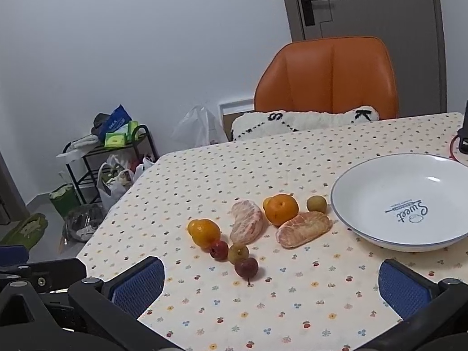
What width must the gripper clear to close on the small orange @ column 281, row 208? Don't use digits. four centimetres
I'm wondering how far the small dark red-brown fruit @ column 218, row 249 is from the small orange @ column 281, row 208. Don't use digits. nine centimetres
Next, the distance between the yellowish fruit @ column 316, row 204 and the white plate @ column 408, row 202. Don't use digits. thirteen centimetres
